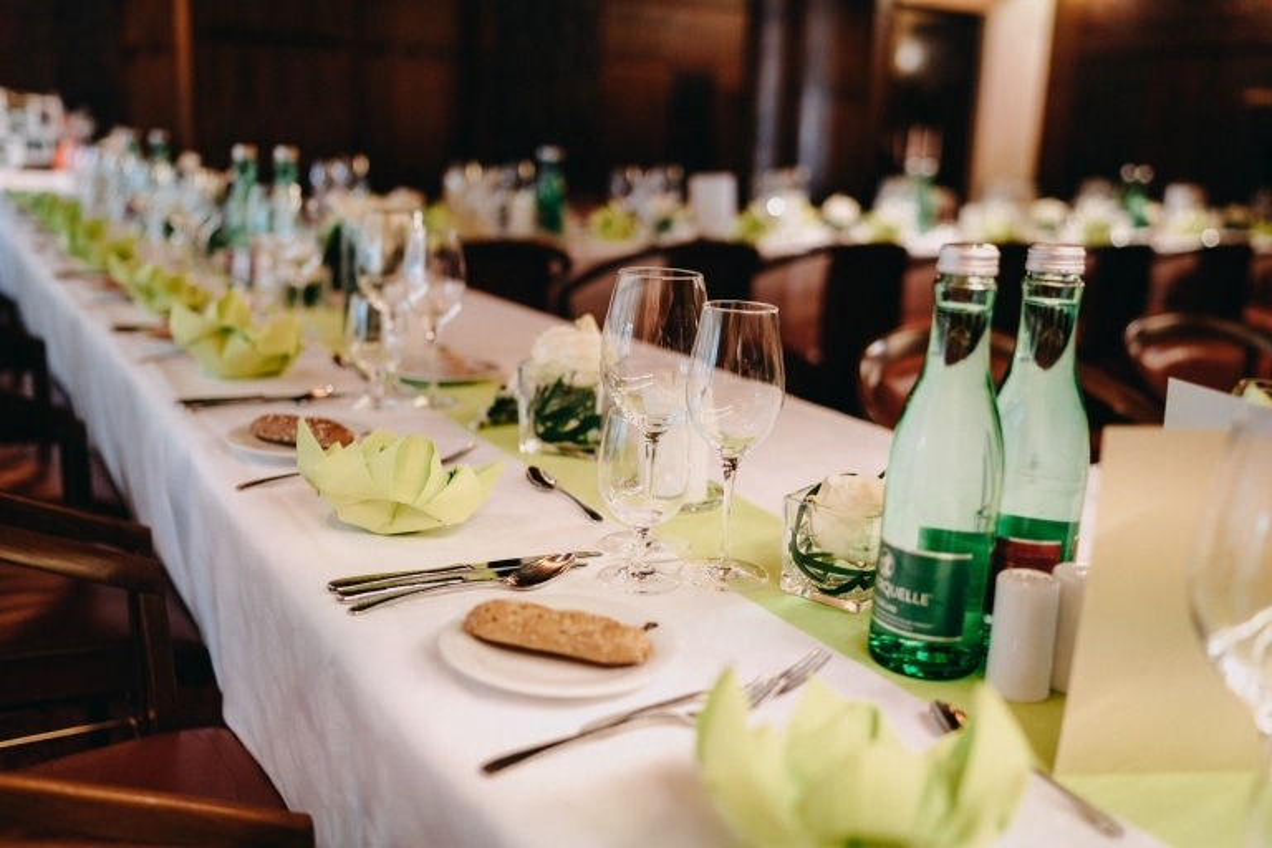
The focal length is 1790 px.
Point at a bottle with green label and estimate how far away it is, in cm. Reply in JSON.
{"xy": [944, 486], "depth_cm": 113.0}
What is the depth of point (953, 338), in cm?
111.8
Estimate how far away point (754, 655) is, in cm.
117.0
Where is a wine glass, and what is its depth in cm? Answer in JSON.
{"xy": [650, 353], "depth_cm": 128.1}
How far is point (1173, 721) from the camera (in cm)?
104.7
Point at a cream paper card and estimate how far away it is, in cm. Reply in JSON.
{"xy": [1148, 620], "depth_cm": 104.1}
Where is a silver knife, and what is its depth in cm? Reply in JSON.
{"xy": [436, 573], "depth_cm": 126.1}
